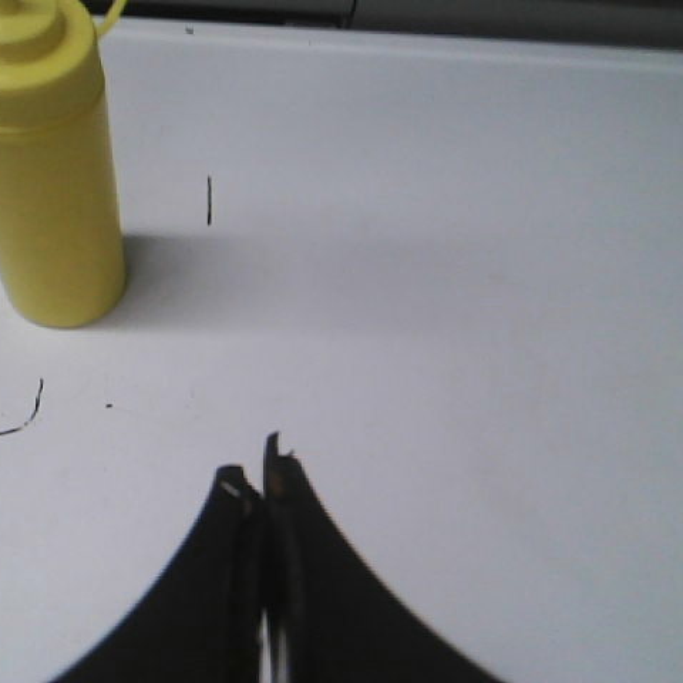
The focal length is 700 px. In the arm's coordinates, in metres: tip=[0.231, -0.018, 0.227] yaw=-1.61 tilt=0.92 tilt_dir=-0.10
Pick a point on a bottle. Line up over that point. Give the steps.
Bottle: pixel (13, 70)
Going straight down, the gripper lands at: (232, 671)
Gap right in the image ≈ -0.076 m
Gap up in the image ≈ 0.162 m
Image right, in the arm's axes = (cos(yaw), sin(yaw)) = (cos(-1.61), sin(-1.61)) = (-0.039, -0.999)
Image up, in the arm's axes = (-sin(yaw), cos(yaw)) = (0.999, -0.039)
Move = gap right · image right + gap up · image up = -0.076 · (-0.039, -0.999) + 0.162 · (0.999, -0.039) = (0.165, 0.070) m
Goal = tip + move = (0.231, -0.018) + (0.165, 0.070) = (0.396, 0.052) m
Distance to move = √(0.165² + 0.070²) = 0.179 m
Lined up before the move (within 0.02 m)? 0.179 ≥ 0.02, so no
